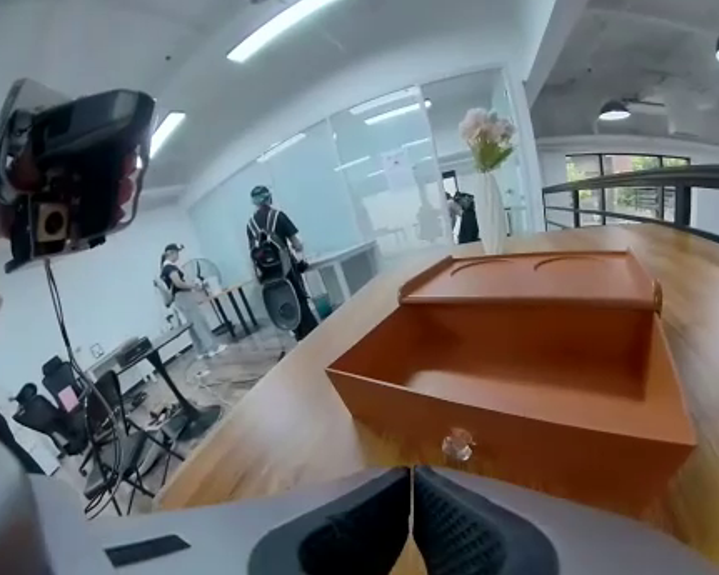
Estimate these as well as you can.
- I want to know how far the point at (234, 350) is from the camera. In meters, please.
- 3.168 meters
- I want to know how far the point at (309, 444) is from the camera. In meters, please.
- 0.203 meters
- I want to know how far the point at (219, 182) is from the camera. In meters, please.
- 3.881 meters
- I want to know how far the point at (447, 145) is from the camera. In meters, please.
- 3.241 meters
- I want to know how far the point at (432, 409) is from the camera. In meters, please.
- 0.141 meters
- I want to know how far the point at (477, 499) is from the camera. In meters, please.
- 0.053 meters
